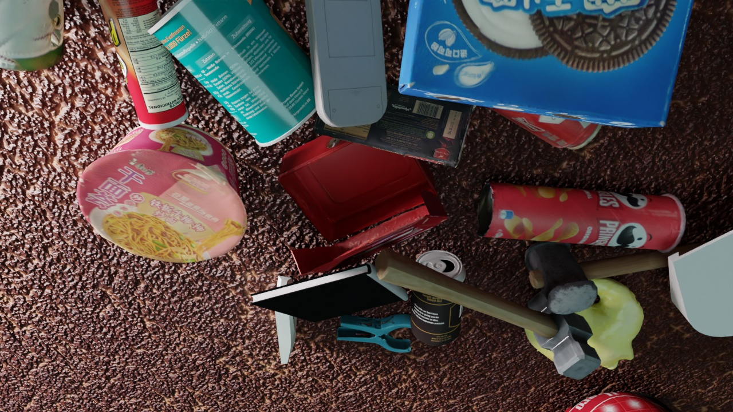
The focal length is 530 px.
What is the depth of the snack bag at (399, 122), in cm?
53.7
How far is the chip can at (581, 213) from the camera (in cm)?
64.3
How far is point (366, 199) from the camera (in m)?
0.531
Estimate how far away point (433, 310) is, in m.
0.692
